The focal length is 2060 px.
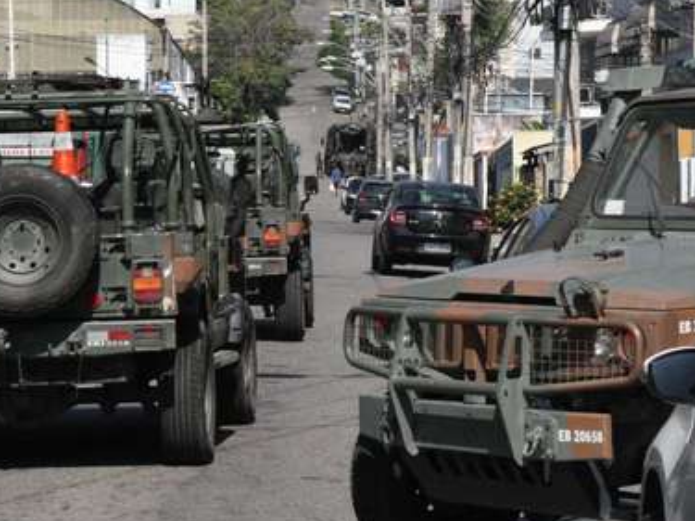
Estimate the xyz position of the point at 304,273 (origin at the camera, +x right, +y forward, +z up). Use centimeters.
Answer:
(-50, 2412, -15)

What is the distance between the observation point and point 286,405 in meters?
16.6

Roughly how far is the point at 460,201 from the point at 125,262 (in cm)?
2366

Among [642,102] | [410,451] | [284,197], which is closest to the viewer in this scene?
[410,451]

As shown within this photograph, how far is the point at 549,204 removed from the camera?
1136 cm

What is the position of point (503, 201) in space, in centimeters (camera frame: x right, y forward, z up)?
(378, 5006, 144)

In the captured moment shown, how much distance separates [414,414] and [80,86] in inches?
265

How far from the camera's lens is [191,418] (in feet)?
40.9

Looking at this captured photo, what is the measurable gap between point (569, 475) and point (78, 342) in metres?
5.03

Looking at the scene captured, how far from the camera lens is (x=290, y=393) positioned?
686 inches

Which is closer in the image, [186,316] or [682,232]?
[682,232]

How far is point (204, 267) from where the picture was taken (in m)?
13.4

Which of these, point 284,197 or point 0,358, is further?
point 284,197

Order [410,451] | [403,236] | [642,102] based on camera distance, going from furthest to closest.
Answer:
[403,236] → [642,102] → [410,451]

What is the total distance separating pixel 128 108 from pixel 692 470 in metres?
7.97

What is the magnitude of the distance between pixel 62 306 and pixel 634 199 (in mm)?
3965

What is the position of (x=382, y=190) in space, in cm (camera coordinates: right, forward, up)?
(108, 6338, 217)

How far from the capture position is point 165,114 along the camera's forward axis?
1332 cm

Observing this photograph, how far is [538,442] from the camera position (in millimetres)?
7870

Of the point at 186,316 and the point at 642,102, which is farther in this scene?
the point at 186,316

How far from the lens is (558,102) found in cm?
3399

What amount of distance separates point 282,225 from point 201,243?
9.04 metres

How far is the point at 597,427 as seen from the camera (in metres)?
7.81
